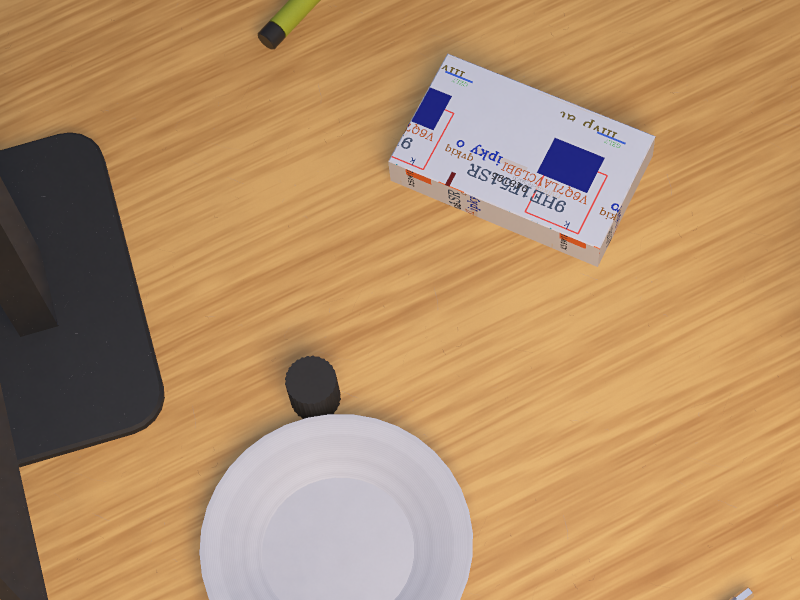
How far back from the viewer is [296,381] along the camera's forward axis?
46.24 inches

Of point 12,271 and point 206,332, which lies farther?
point 206,332

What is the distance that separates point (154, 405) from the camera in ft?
3.927

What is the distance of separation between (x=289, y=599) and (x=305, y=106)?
33.9 cm

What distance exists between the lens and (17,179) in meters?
1.266

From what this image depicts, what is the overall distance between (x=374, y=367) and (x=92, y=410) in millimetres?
178

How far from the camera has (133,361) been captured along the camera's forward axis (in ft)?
3.969

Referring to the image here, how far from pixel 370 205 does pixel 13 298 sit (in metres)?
0.241

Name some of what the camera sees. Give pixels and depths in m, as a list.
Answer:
- cap (312, 387): 1.172 m

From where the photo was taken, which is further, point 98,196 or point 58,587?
point 98,196

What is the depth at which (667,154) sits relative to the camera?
1258mm

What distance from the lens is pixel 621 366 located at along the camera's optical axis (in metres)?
1.201

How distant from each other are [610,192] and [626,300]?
6.9 centimetres

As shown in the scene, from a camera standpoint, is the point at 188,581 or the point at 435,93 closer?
the point at 188,581

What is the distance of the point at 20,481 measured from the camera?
1063 mm

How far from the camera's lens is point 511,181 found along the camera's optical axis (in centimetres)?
122.4

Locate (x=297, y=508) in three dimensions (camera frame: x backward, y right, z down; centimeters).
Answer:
(-117.1, -6.3, 12.7)

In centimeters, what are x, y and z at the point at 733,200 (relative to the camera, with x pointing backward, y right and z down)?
(-124.2, 21.6, -6.4)
